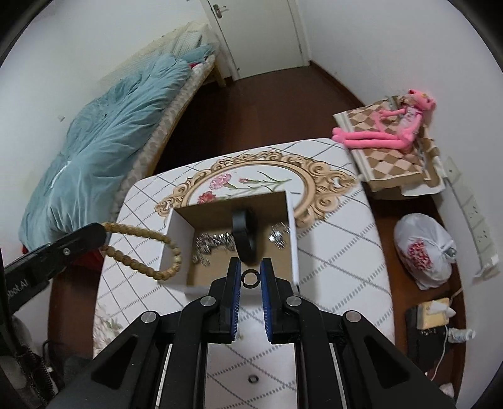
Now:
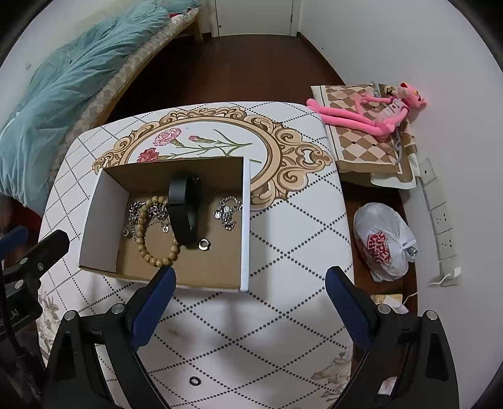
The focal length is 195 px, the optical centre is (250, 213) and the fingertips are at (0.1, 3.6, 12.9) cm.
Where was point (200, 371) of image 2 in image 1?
[259, 368]
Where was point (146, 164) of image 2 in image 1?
[211, 203]
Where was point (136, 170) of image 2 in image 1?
[201, 209]
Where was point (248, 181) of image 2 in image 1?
[291, 209]
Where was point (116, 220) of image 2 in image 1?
[186, 250]
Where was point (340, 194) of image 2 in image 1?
[367, 209]
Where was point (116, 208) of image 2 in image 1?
[185, 240]
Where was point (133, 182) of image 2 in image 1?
[198, 219]
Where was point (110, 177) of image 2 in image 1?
[180, 216]
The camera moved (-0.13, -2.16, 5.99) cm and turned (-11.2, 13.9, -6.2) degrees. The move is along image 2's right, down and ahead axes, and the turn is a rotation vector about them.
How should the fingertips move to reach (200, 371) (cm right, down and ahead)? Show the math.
Same point in image 1: (259, 368)
Lens distortion: too large to triangulate
Depth by eye: about 16.3 cm
Right of the camera: about -5.7 cm
Down from the camera: about 18.0 cm
Offset = (right, down, depth) - fingertips = (-5.7, 18.0, 16.3) - (0.1, 3.6, 12.9) = (-5.8, 14.4, 3.4) cm
If I closed now, would that point be between the fingertips? no
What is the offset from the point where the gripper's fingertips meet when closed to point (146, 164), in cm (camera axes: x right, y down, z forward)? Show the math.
Same point in image 1: (211, 203)
Lens distortion: too large to triangulate
Depth by eye: about 18.1 cm
Right of the camera: about -11.0 cm
Down from the camera: about -5.3 cm
Offset = (right, down, depth) - fingertips = (-11.0, -5.3, 18.1) - (0.1, 3.6, 12.9) = (-11.1, -8.9, 5.2) cm
If I closed now, would that point be between the fingertips? no
